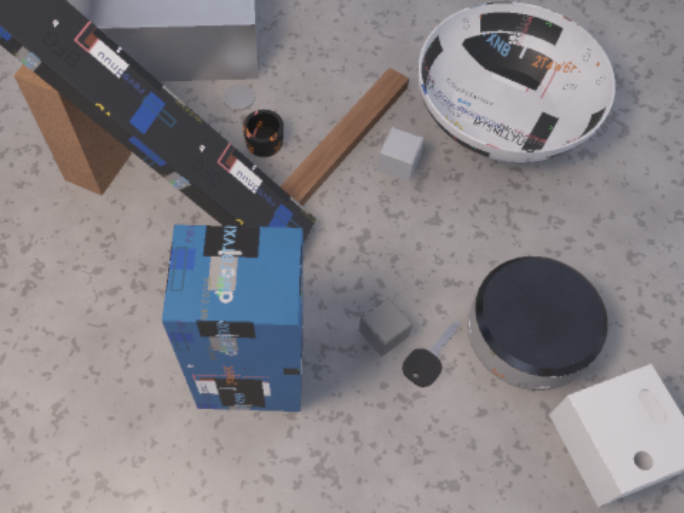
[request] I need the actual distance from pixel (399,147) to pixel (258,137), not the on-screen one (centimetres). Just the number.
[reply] 11.0
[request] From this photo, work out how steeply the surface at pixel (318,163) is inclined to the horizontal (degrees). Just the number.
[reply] 0
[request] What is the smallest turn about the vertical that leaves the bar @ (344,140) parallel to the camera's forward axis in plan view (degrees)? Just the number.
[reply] 31
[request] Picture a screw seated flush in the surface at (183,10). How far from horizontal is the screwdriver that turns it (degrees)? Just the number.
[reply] 90
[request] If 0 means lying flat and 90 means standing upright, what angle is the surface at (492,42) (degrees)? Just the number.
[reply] 44
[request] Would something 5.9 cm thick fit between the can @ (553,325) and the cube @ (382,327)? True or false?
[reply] false
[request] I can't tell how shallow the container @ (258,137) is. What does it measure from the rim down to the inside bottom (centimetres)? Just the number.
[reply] 1.6
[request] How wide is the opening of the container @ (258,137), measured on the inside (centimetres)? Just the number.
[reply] 2.4
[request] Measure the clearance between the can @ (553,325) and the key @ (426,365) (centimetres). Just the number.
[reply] 0.5
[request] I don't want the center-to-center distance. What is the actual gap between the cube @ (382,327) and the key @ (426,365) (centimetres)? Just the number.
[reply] 1.0
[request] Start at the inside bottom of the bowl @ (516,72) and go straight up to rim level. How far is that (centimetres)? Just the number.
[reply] 4.1
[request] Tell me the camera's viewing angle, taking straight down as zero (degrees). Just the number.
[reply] 28
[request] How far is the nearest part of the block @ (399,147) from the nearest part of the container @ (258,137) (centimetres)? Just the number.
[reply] 7.5
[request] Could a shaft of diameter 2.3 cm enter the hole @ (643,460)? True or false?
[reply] false
